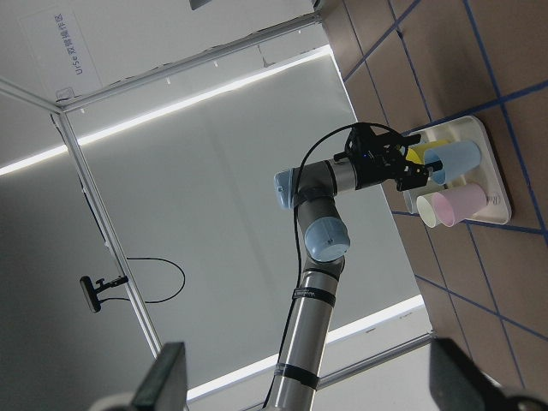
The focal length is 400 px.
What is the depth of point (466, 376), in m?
0.118
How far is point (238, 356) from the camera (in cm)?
256.5
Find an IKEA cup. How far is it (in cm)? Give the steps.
Location: (459, 157)
Edge pixels: (447, 145), (460, 173)
Size in the image = √((460 - 447)² + (173 - 145)²) = 31 px
Real size ≈ 6.1 cm
Depth = focal length · real size / size in the image = 400 · 6.1 / 31 = 78.7 cm
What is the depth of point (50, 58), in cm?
246.5
